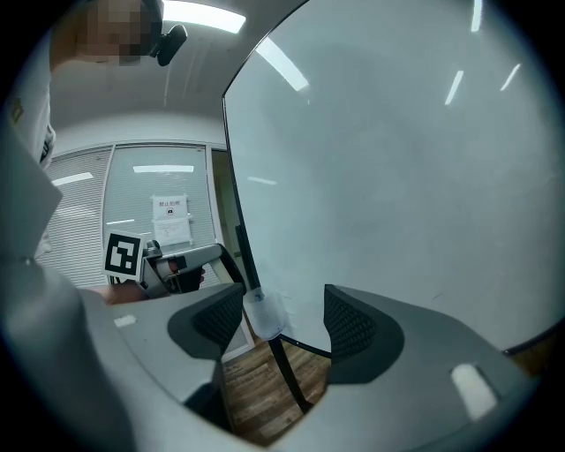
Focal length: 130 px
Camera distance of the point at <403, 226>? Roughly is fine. 12 cm
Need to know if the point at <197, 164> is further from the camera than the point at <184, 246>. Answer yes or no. yes
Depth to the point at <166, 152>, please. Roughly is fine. 106 cm
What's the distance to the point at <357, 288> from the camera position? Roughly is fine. 16 cm
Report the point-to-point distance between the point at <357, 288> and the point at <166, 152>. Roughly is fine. 184 cm
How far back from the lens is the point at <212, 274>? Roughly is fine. 113 cm
